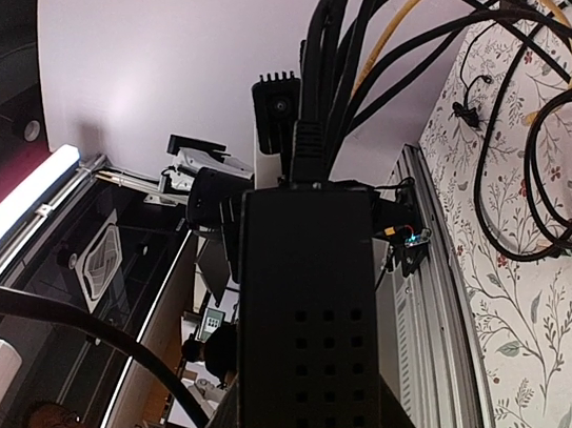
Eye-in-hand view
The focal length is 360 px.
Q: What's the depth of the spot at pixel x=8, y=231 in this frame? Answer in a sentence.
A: The z-distance from the camera to the spot at pixel x=8, y=231 is 58.7 cm.
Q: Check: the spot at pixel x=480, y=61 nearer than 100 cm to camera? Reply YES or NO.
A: YES.
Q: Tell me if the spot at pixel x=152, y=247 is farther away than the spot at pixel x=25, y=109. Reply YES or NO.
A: YES.
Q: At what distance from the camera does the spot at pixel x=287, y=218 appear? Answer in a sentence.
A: Judging by eye, the spot at pixel x=287, y=218 is 7.4 cm from the camera.
